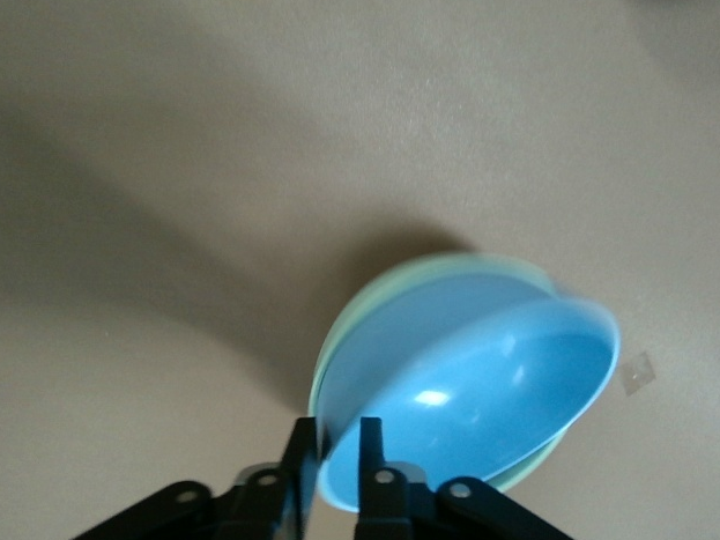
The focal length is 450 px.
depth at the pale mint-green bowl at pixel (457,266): 21.8cm
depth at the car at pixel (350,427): Not visible
